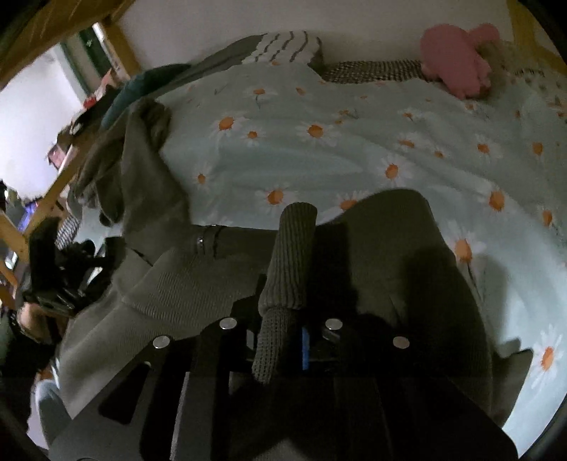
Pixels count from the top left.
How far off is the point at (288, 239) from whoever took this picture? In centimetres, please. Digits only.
11.5
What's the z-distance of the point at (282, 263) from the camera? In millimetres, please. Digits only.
105
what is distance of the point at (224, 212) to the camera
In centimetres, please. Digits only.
26.3
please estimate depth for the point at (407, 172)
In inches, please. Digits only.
8.0
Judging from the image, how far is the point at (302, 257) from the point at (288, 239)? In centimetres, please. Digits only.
1.3
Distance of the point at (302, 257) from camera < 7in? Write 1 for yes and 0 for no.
1
